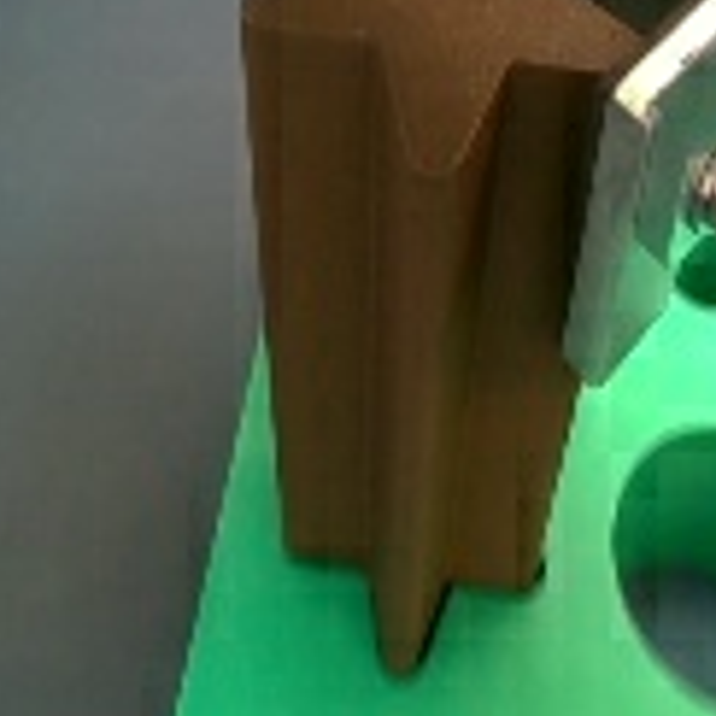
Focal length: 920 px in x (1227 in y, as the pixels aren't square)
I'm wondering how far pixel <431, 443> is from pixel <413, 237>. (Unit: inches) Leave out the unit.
1.3

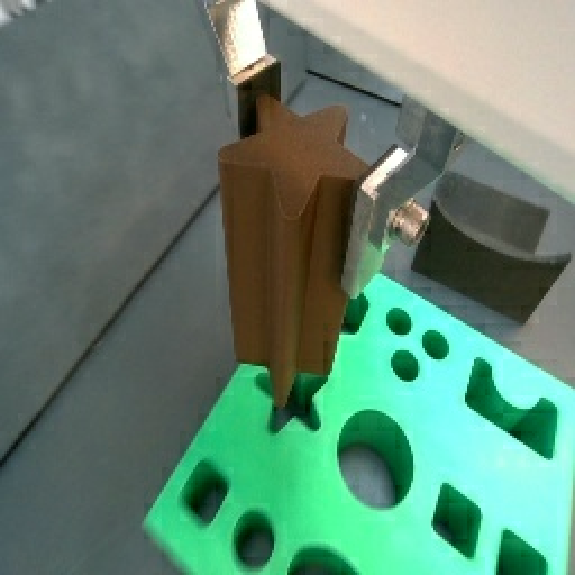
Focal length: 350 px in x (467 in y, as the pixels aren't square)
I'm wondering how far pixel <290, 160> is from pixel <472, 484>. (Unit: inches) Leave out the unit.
8.4

